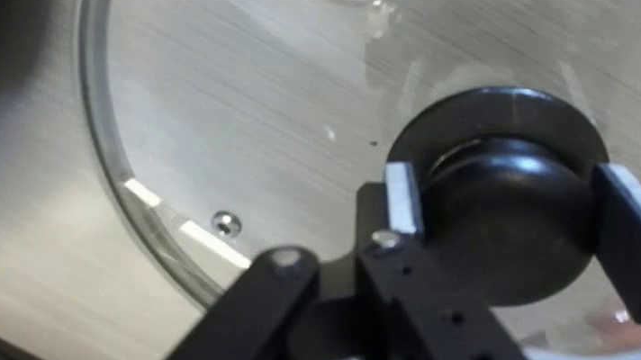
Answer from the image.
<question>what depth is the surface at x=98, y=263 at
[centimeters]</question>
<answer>34.2 cm.</answer>
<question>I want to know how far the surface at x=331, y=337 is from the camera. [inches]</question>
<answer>4.7 in.</answer>
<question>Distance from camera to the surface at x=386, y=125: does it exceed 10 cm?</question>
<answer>Yes.</answer>
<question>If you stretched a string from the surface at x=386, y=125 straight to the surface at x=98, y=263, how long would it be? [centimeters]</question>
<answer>16.7 cm.</answer>
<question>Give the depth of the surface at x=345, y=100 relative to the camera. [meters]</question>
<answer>0.265 m.</answer>
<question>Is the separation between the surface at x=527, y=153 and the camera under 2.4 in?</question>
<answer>No.</answer>
